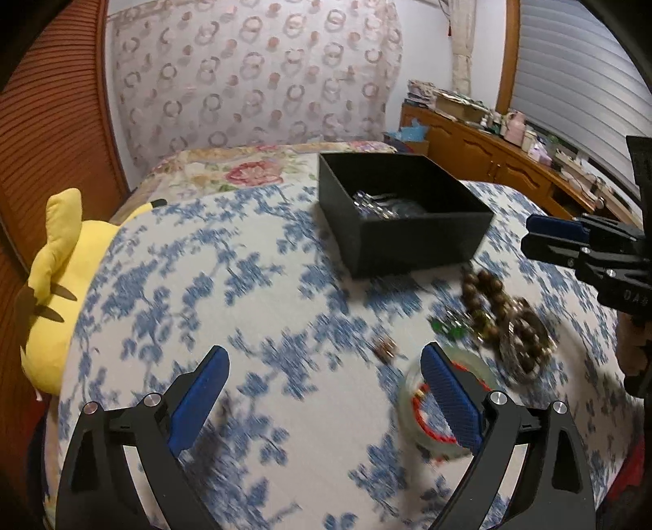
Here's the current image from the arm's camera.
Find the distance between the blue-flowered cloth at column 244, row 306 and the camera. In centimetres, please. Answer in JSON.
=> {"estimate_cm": 17.1}
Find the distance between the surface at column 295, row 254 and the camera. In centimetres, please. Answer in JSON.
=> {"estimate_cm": 21.0}
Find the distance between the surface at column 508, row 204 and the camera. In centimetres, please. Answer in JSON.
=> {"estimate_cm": 32.3}
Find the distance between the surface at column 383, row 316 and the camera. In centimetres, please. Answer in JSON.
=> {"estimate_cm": 17.0}
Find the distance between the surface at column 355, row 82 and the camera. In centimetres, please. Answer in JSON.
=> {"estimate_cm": 156.6}
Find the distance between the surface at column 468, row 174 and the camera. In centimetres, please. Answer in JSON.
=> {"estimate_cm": 136.9}
